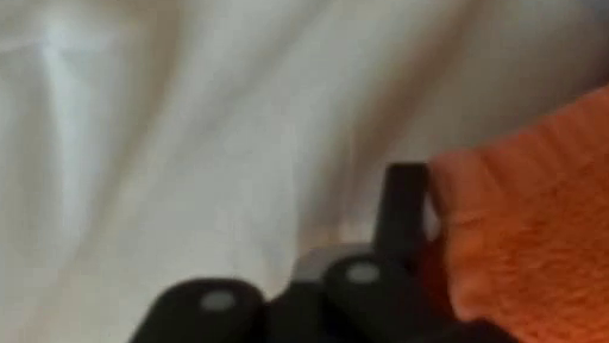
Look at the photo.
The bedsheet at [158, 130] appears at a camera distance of 0.143 meters.
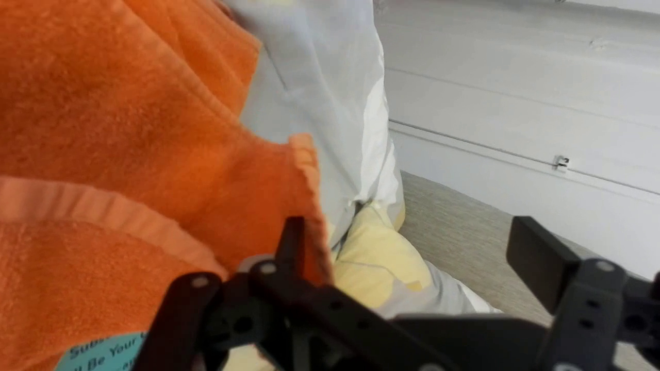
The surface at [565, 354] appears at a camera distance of 0.072 meters.
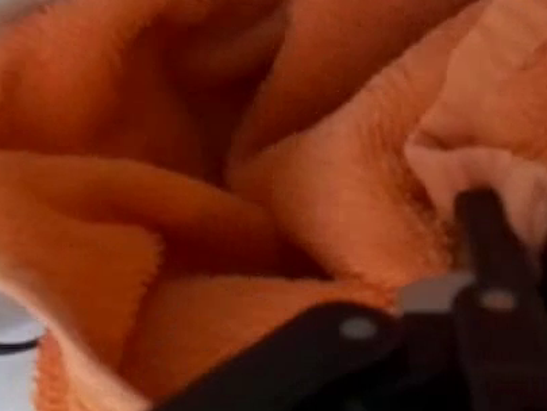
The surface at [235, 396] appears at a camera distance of 0.108 meters.
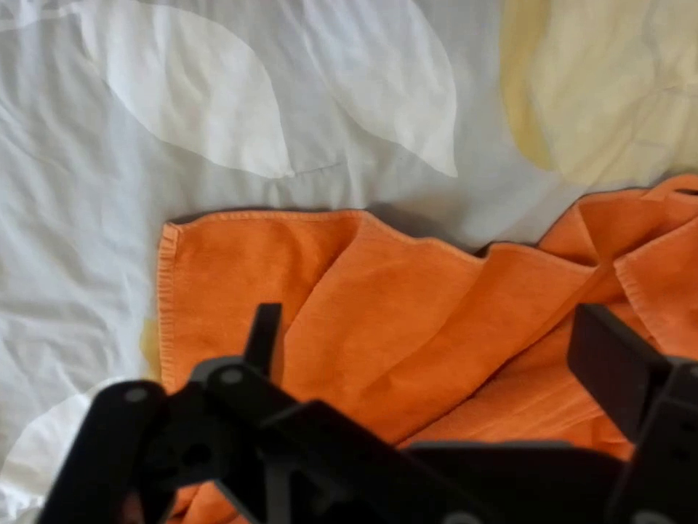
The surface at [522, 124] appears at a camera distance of 0.442 meters.
